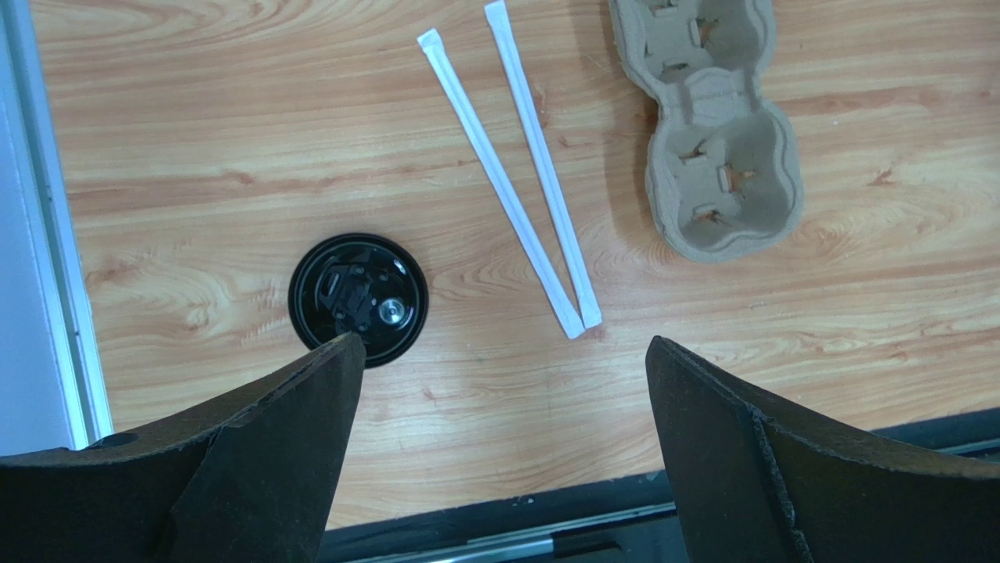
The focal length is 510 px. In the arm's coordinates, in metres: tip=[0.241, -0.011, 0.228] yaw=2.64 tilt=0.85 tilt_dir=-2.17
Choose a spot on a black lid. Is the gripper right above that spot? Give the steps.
Black lid: pixel (359, 284)
Spot straight below the gripper: (474, 303)
Error right in the picture ≈ -0.078 m
Error up in the picture ≈ 0.015 m
Picture right, in the arm's axes = (cos(yaw), sin(yaw)) = (cos(2.64), sin(2.64)) = (-0.877, 0.481)
Picture up, in the arm's axes = (-sin(yaw), cos(yaw)) = (-0.481, -0.877)
Move = error right × picture right + error up × picture up = -0.078 × (-0.877, 0.481) + 0.015 × (-0.481, -0.877) = (0.061, -0.051) m
Goal = tip + move = (0.241, -0.011) + (0.061, -0.051) = (0.302, -0.062) m
Distance to move = √(0.061² + (-0.051)²) = 0.080 m
Lined up (within 0.02 m)? 0.080 ≥ 0.02, so no
